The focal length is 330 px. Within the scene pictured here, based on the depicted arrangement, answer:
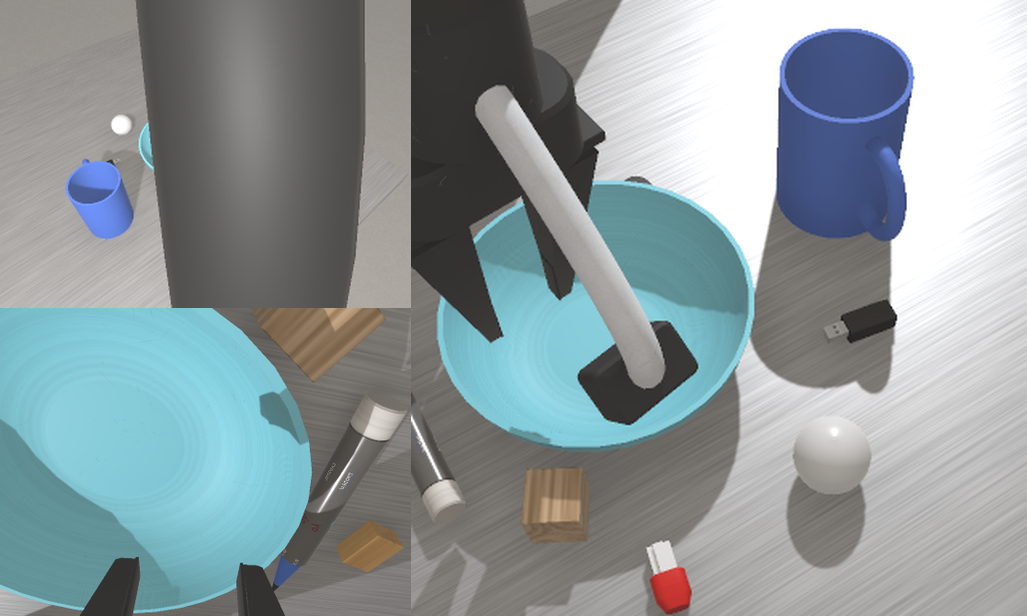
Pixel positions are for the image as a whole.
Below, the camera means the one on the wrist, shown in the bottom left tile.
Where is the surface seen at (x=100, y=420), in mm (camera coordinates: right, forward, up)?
(-48, 154, 19)

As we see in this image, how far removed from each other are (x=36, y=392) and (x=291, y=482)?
0.377ft

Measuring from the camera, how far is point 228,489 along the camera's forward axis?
16.8 cm

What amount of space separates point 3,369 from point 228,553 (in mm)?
131

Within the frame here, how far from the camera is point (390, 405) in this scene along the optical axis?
141 mm

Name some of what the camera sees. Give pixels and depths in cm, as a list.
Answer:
- marker (341,477): 15.9 cm
- block (316,314): 10.5 cm
- bowl (94,432): 15.7 cm

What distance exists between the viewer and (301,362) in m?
0.114

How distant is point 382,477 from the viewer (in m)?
0.181

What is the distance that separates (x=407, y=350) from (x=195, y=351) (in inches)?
3.50

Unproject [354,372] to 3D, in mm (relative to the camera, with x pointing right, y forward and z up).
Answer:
(64, 146, 38)

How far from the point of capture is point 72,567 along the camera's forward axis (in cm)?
18.3

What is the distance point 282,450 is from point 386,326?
0.210ft

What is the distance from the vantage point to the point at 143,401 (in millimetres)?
148

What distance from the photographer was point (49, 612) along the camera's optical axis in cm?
26.2

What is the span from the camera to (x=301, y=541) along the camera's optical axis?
18.7cm
